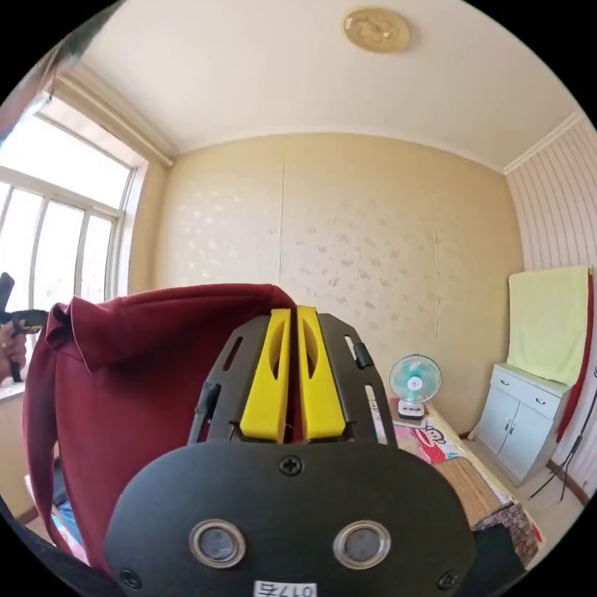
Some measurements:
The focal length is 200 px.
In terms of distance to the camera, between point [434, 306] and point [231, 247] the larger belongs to point [231, 247].
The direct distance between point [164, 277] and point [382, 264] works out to 195 centimetres.
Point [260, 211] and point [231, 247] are 39 centimetres apart.
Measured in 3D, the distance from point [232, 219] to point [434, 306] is 182 centimetres.
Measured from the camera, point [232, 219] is 160 centimetres away.
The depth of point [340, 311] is 147 centimetres.
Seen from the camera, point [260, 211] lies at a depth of 157 centimetres.
